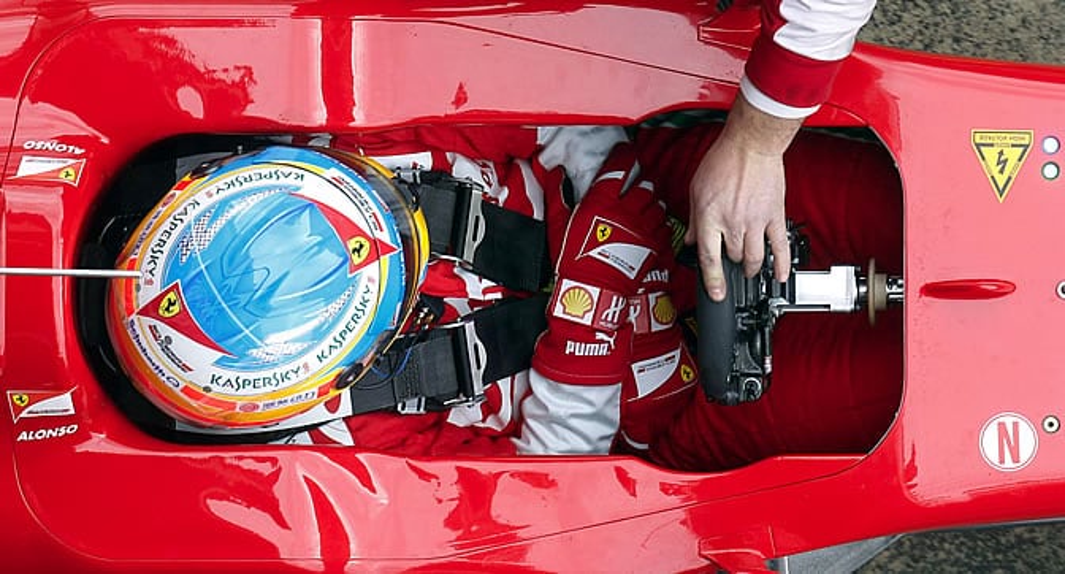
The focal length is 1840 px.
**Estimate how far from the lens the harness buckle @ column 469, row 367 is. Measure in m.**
1.82 metres

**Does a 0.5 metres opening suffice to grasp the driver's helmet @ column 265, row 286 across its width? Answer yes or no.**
Yes

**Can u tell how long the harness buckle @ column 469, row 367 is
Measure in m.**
0.08 metres

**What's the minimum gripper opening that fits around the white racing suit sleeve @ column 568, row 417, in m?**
0.10 metres

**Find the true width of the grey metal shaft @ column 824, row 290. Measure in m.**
0.04 metres

